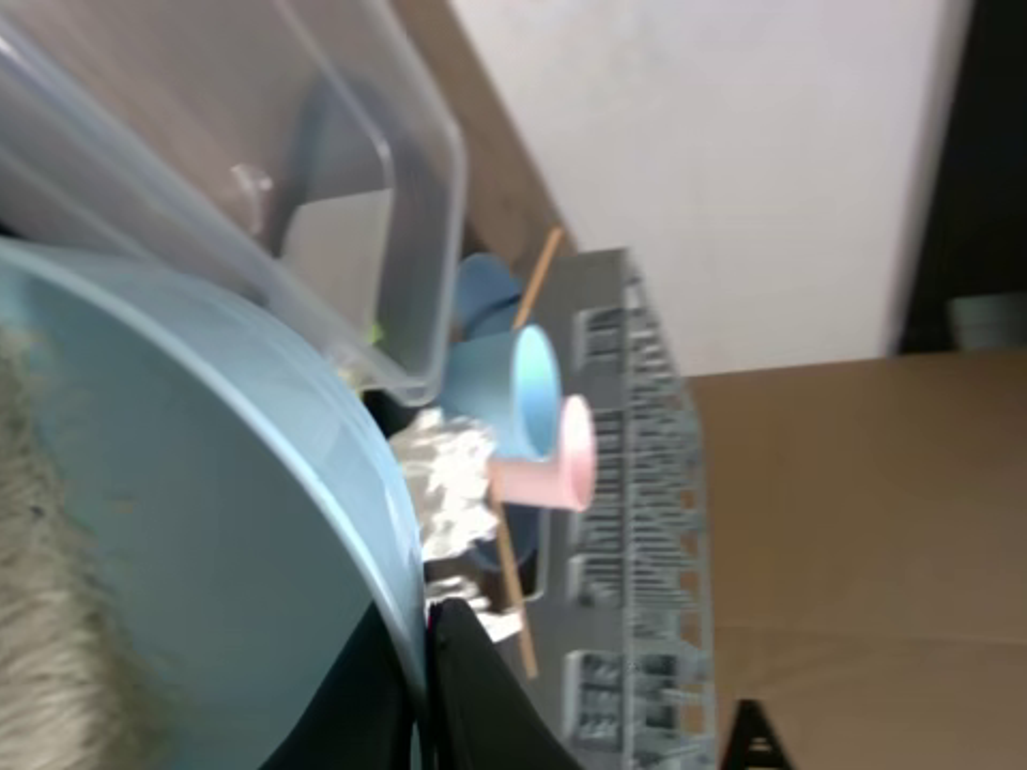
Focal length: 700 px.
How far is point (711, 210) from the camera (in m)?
0.789
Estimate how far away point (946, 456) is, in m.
0.982
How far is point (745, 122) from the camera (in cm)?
66.6
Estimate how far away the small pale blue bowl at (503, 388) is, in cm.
38.4
